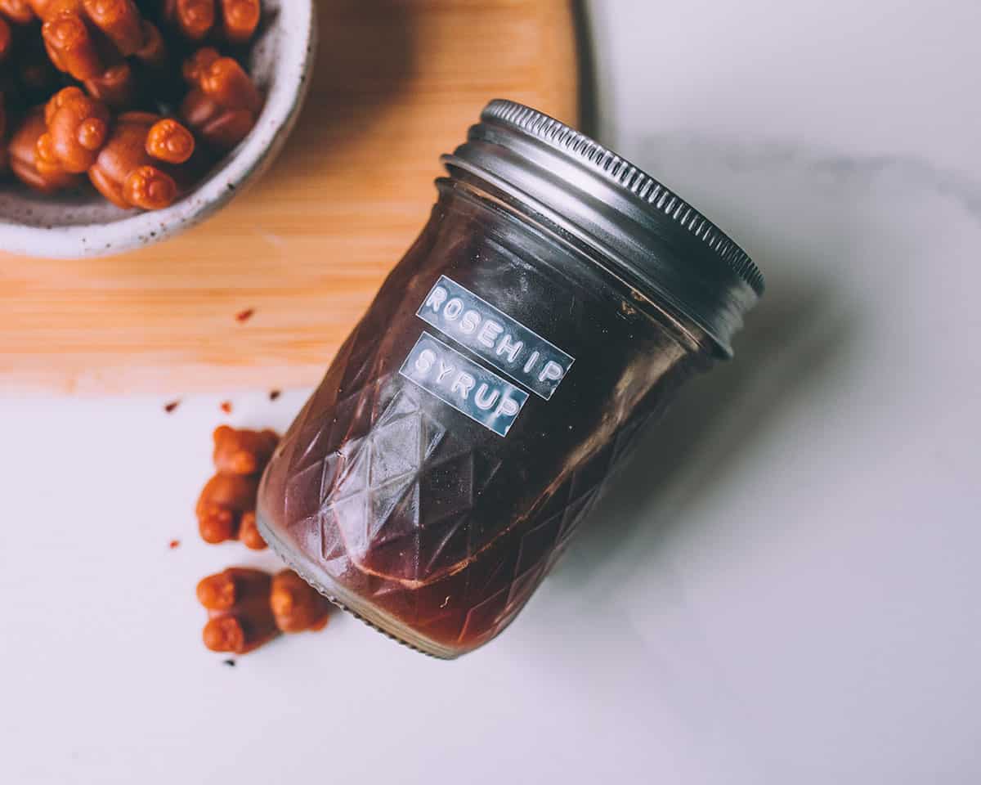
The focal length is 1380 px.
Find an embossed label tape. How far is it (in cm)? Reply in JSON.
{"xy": [496, 337], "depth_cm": 30.2}
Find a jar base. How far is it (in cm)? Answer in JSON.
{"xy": [350, 599], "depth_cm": 32.7}
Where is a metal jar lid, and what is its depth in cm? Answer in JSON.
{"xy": [613, 215], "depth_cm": 30.1}
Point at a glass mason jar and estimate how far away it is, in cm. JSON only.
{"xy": [497, 379], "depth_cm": 30.3}
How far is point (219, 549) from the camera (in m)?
0.390
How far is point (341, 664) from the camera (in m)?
0.389
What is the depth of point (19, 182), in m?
0.349
